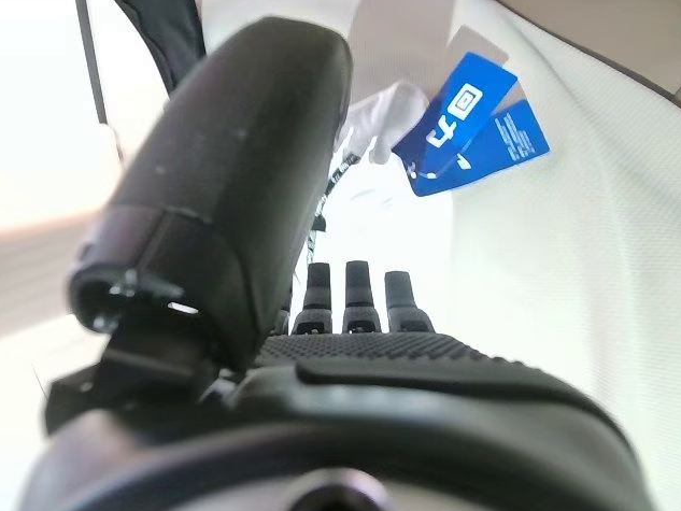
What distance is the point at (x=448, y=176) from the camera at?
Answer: 29 cm.
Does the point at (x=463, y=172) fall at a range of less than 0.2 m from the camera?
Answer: No.
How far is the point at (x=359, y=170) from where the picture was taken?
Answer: 33 cm.
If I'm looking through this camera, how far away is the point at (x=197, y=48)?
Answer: 48 cm.
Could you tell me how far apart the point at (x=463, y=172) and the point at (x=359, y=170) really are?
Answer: 10 cm.
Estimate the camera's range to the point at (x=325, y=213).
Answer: 35 cm.
